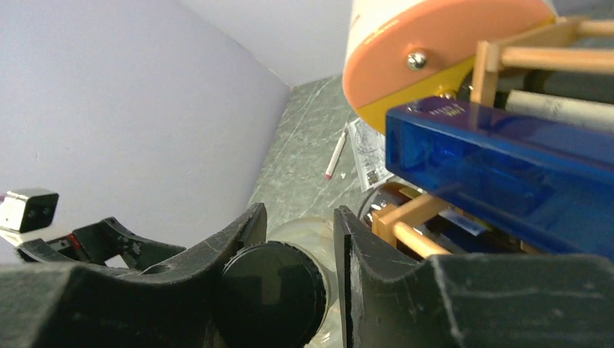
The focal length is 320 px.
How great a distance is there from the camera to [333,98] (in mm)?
768

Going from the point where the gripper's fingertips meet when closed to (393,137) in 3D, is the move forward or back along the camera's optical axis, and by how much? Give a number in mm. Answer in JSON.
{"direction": "forward", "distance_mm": 109}

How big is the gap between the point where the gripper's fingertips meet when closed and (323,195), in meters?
0.507

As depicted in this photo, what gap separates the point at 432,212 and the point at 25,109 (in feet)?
2.422

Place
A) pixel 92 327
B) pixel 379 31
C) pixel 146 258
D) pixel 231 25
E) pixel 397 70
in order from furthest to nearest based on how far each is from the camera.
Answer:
pixel 231 25 → pixel 146 258 → pixel 397 70 → pixel 379 31 → pixel 92 327

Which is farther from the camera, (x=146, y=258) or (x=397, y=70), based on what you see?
(x=146, y=258)

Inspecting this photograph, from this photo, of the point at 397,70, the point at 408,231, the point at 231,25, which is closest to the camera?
the point at 408,231

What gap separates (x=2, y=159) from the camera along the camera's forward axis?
1.870 ft

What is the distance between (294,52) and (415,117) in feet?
2.049

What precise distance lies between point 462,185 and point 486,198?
1.8cm

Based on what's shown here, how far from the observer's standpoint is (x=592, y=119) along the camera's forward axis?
0.211m

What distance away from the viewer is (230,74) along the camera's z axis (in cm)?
84.7

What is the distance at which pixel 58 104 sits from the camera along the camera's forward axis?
24.32 inches

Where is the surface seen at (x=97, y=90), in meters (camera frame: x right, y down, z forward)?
(-0.456, -0.172, 0.658)

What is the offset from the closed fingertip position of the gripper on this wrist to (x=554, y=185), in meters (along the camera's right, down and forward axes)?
(0.131, -0.012, 0.011)

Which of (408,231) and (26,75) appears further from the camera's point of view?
(26,75)

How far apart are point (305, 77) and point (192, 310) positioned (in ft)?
2.859

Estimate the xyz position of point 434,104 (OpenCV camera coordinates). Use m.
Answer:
(0.102, -0.057, 0.262)

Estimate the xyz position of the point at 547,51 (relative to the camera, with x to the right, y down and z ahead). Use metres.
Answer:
(0.154, -0.080, 0.204)

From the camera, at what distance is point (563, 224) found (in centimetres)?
16.2

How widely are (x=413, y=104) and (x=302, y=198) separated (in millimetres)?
464

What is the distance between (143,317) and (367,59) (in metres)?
0.334

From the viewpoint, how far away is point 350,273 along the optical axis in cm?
8.4

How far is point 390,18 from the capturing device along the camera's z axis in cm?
30.0

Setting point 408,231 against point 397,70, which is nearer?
point 408,231

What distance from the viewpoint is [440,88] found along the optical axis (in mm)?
342

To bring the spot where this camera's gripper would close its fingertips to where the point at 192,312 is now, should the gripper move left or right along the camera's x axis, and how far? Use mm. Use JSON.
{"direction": "left", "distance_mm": 18}
